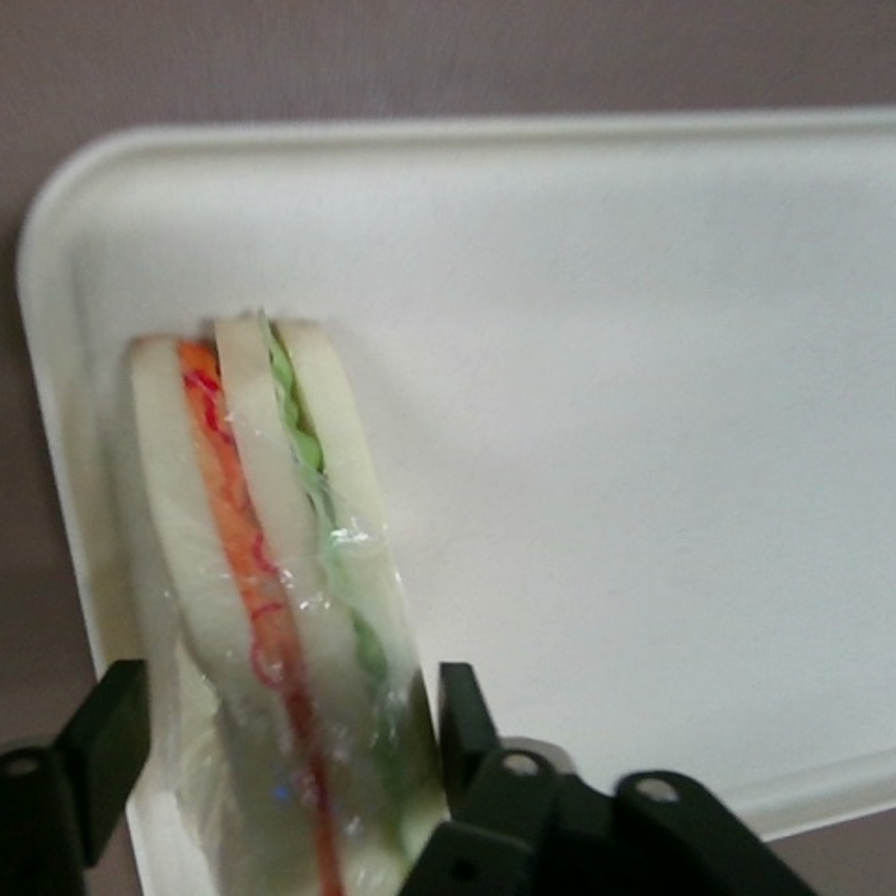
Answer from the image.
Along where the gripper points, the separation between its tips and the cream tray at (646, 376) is 6.3 centimetres.
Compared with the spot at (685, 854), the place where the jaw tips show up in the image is higher.
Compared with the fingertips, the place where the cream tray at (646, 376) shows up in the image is higher.
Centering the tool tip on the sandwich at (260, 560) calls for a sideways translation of 0.5 centimetres left.
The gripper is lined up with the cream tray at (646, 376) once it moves 10.1 centimetres right and 6.7 centimetres up.
